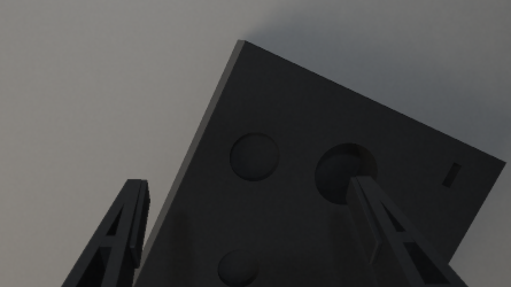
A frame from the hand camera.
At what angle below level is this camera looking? 72°.
